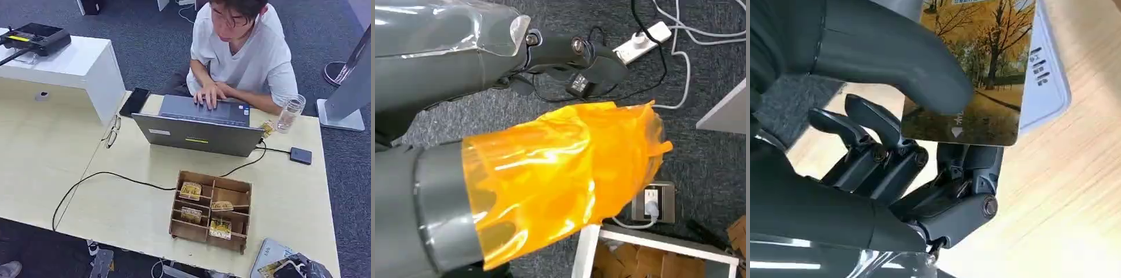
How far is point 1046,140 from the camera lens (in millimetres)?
237

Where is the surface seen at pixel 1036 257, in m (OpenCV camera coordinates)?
(0.107, 0.126, 0.306)

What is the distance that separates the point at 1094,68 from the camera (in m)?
0.210

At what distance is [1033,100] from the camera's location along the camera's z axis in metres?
0.190

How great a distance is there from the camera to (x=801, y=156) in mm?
242

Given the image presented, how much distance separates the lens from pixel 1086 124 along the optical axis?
0.232 meters

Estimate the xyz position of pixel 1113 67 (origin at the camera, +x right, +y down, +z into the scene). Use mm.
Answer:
(132, -53, 209)

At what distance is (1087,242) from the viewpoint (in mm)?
300

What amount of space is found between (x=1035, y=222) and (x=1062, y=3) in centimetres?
19.5

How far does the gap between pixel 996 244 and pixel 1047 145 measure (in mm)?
119

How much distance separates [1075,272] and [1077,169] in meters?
0.146

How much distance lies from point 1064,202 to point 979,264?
110 mm

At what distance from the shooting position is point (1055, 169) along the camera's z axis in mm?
252

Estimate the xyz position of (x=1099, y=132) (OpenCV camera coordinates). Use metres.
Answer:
(0.136, -0.006, 0.236)

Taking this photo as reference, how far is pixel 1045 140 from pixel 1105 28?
3.63 inches

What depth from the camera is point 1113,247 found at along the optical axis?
1.004 feet

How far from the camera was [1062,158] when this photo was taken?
24.7 centimetres
